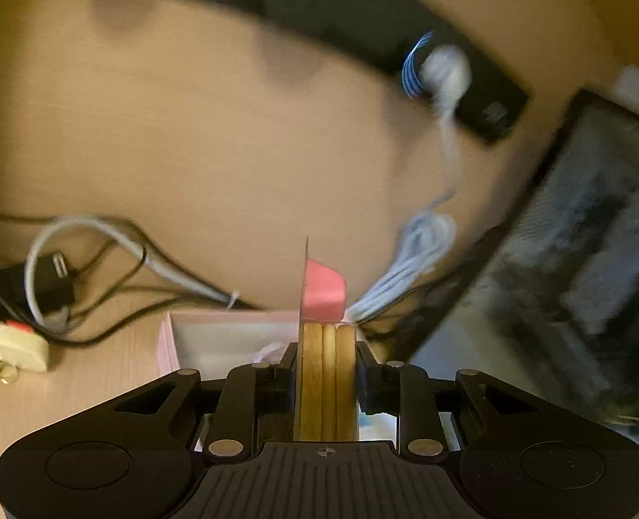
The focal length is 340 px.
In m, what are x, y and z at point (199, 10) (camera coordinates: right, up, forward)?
(-0.093, 0.192, 0.197)

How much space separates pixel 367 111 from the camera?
28.8cm

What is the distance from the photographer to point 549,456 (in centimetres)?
4.8

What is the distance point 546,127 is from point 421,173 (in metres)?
0.192

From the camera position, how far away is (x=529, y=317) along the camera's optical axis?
1.026 ft

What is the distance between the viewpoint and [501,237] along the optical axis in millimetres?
306

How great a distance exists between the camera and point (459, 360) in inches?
13.00

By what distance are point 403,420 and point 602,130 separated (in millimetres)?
338

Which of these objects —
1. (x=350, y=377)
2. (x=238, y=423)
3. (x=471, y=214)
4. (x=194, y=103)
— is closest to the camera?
(x=238, y=423)

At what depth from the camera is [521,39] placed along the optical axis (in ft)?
0.831

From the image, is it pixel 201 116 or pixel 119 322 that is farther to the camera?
pixel 119 322

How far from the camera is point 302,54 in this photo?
24.3 centimetres

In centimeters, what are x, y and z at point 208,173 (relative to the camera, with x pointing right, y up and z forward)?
(-9.8, 7.7, 28.5)

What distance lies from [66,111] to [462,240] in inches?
18.10

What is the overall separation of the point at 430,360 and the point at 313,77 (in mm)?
320

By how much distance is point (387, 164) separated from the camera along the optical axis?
329 mm

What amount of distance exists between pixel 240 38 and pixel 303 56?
0.177 ft

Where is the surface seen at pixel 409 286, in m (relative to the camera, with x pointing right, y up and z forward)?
(0.106, -0.032, 0.388)

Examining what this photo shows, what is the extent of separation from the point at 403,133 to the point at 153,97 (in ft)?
0.758

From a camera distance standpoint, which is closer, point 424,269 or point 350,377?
point 350,377

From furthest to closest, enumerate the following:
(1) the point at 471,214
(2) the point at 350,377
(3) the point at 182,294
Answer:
1. (1) the point at 471,214
2. (3) the point at 182,294
3. (2) the point at 350,377

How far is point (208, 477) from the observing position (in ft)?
0.165

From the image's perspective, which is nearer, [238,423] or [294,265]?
[238,423]
